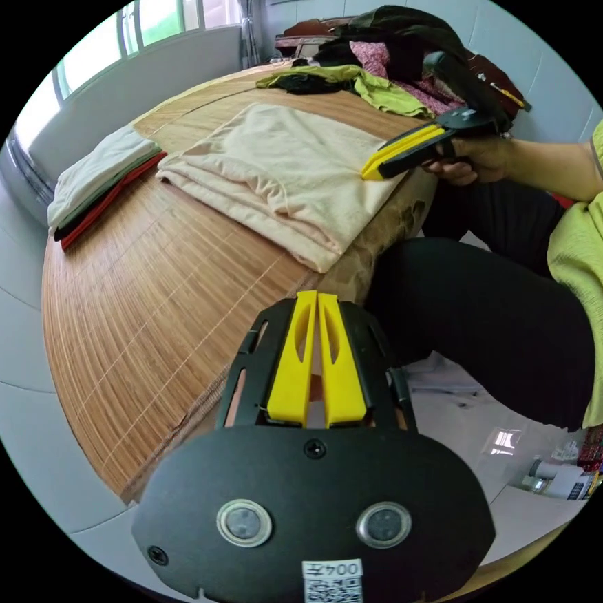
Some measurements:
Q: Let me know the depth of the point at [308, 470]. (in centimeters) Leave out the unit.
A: 4.2
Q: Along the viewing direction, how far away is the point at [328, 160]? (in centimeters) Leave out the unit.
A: 22.4
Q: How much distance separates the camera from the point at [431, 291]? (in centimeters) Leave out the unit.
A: 19.9
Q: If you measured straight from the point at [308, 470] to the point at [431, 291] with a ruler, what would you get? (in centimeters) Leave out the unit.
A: 22.7
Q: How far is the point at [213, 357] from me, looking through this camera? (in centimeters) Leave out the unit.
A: 16.1
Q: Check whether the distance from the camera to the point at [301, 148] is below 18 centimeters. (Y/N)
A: N
